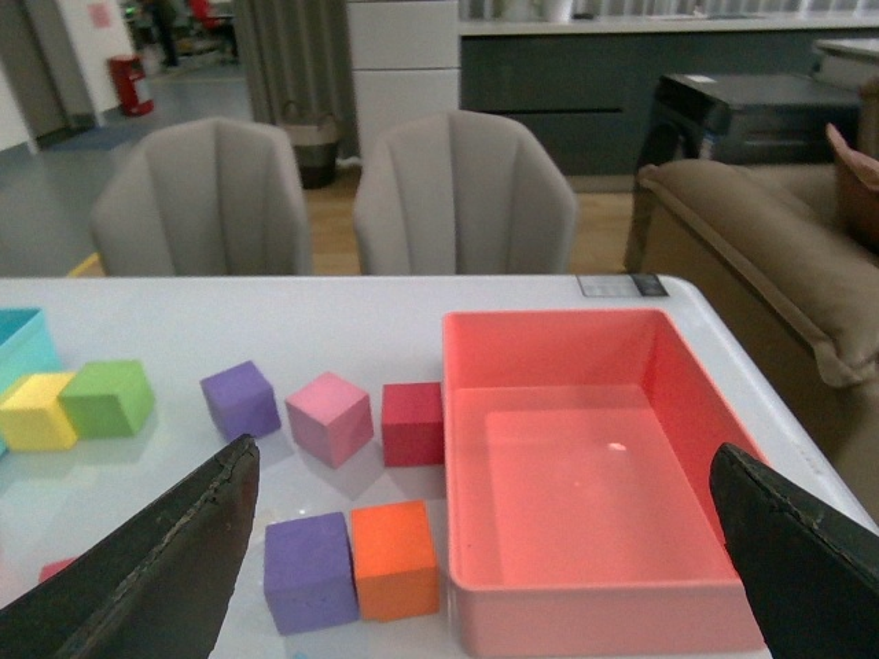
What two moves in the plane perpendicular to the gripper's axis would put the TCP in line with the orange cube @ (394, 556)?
left by 1.7 inches; down by 10.7 inches

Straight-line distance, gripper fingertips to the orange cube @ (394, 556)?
13.2 inches

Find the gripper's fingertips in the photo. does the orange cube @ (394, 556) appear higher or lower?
lower

